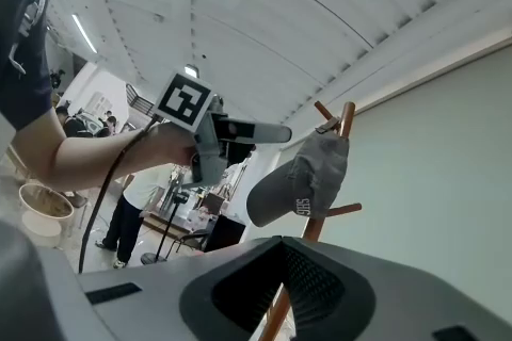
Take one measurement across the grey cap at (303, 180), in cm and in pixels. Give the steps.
Actual size ≈ 12.1 cm
Edges: (287, 163), (328, 207)
Apparent size = √((328 − 287)² + (207 − 163)²) = 60 px
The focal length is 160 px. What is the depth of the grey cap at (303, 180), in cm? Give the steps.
Distance = focal length × actual size ÷ apparent size = 160 × 12.1 ÷ 60 = 32.3 cm
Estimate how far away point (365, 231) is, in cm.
94.9
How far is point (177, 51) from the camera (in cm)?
213.0
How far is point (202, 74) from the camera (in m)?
2.56
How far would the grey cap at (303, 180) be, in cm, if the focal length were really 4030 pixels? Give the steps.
Distance = focal length × actual size ÷ apparent size = 4030 × 12.1 ÷ 60 = 812.7 cm
